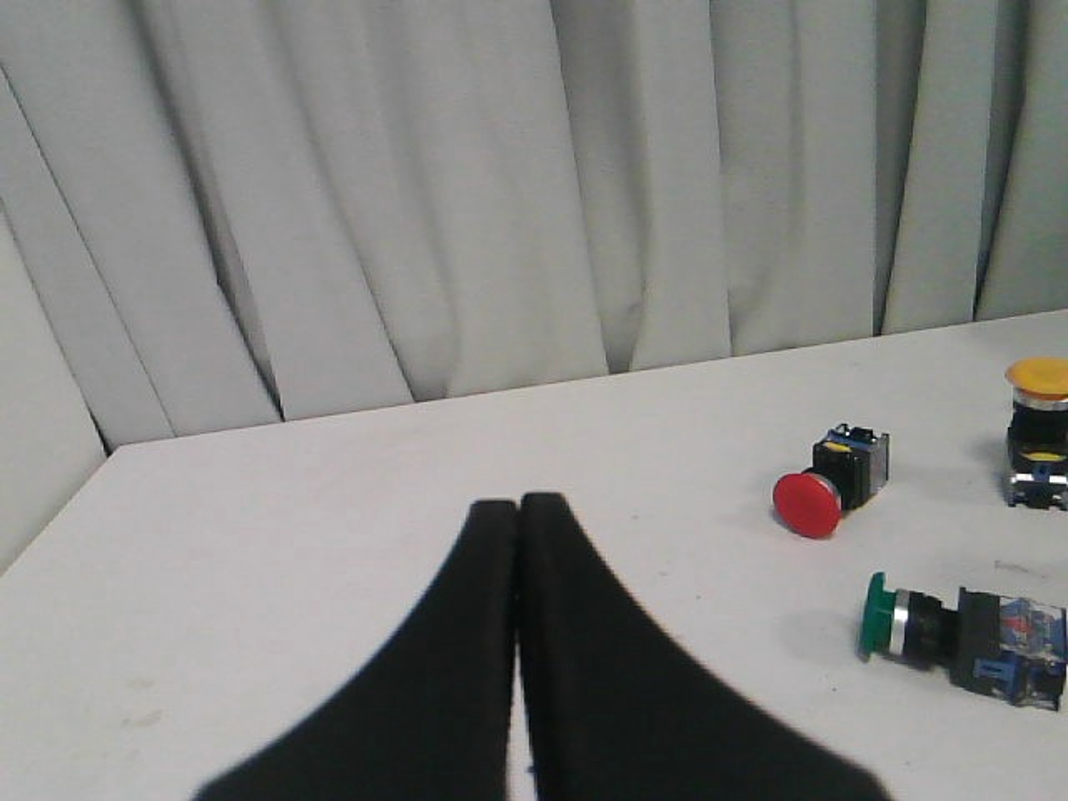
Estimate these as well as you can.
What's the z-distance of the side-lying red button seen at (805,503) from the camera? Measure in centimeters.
Its depth is about 45 centimeters.
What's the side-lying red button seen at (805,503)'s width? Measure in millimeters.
It's about 36 millimeters across.
